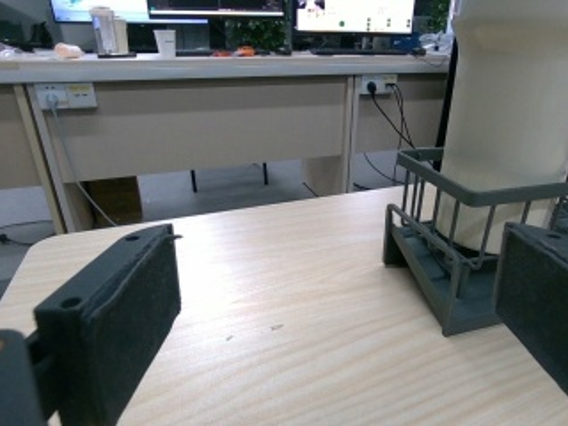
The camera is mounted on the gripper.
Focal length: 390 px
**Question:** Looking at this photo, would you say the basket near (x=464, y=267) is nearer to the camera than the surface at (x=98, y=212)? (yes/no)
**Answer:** yes

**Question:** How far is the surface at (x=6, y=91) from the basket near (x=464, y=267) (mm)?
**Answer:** about 1528 mm

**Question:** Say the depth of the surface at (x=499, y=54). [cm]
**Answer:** about 21 cm

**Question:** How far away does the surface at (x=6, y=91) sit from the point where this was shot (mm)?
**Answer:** about 1301 mm

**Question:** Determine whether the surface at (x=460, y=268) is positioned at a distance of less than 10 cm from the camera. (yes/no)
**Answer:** no

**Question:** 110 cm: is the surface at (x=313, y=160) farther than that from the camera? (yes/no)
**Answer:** yes

